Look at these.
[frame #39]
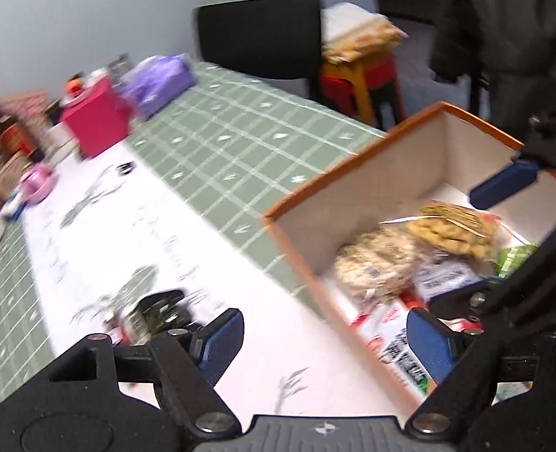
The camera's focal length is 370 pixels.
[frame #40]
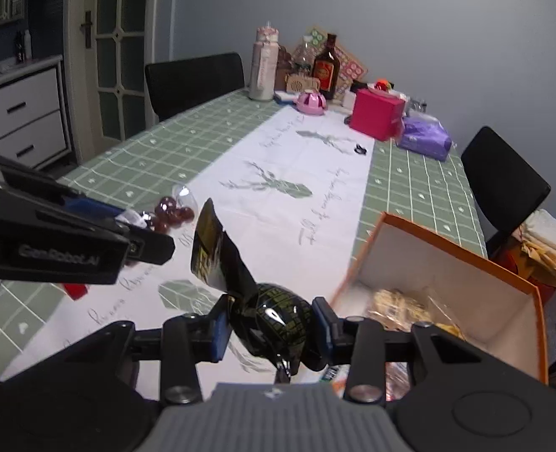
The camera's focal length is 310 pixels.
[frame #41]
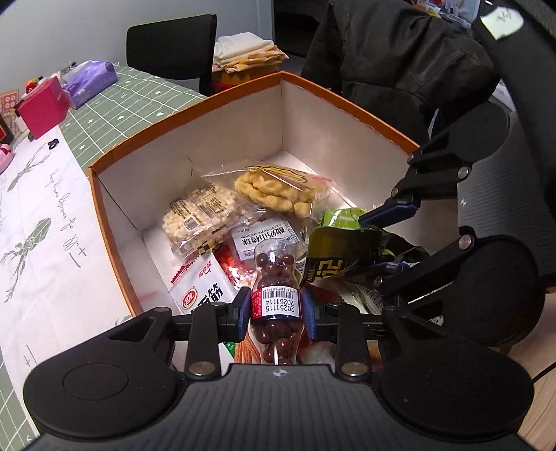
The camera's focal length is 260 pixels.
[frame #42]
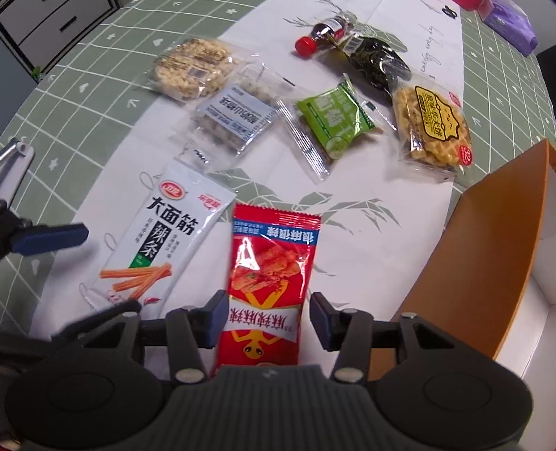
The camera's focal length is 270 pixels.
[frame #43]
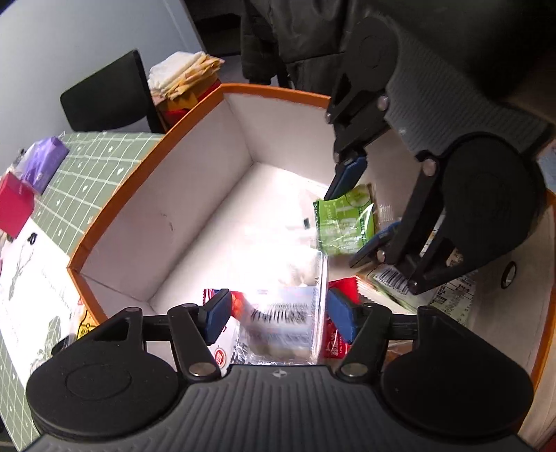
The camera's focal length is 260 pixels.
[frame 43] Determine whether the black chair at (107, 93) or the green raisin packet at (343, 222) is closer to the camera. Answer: The green raisin packet sits closer.
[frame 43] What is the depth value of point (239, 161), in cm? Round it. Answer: Its depth is about 27 centimeters.
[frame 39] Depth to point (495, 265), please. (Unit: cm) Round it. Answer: Depth: 28 centimeters.
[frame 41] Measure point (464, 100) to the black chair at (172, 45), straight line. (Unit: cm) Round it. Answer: ~74 centimeters
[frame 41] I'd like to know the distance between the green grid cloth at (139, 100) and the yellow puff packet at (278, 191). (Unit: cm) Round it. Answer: Estimated: 43 centimeters.
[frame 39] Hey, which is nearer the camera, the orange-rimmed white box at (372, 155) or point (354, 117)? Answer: The orange-rimmed white box at (372, 155) sits closer.
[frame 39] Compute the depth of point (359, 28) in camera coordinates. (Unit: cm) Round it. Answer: Depth: 93 centimeters.
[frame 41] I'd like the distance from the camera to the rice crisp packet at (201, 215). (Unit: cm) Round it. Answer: The depth is 22 centimeters.
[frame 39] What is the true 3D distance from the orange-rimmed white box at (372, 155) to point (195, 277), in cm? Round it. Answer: Roughly 24 centimeters.
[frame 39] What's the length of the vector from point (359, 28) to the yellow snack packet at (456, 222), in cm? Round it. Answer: Approximately 85 centimeters.
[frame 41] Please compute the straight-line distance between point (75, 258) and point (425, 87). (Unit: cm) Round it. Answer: They're about 70 centimeters apart.
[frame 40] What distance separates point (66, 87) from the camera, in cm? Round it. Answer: 154 centimeters or so.
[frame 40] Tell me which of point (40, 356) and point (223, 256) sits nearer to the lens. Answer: That would be point (223, 256).
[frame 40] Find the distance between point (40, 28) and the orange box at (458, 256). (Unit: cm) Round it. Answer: 248 centimeters
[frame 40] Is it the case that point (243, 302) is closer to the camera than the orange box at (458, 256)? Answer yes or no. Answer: yes
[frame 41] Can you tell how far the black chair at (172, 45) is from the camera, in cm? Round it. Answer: The black chair at (172, 45) sits about 50 centimeters away.
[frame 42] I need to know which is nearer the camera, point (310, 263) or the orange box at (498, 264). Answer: the orange box at (498, 264)
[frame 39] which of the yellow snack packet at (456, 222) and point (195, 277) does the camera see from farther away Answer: Point (195, 277).
